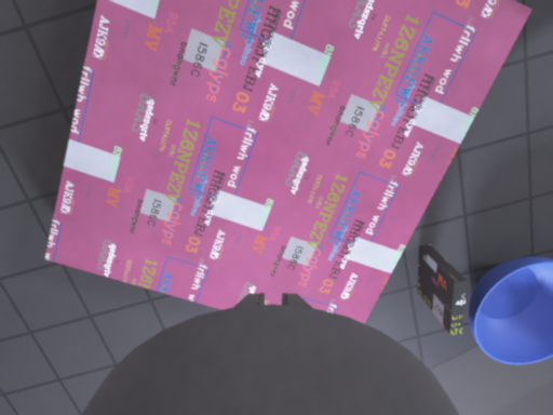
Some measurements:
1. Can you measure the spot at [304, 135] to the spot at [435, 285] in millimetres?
158 mm
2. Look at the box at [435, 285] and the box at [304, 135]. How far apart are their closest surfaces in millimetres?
32 mm
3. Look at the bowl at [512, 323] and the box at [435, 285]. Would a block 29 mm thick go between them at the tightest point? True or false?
false
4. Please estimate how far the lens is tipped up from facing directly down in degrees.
20 deg
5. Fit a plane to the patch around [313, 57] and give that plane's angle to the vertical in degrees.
90 deg
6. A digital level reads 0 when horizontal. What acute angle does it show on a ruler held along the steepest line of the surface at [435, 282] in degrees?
90 deg
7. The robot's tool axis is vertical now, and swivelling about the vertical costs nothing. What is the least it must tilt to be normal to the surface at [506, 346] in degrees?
64 deg
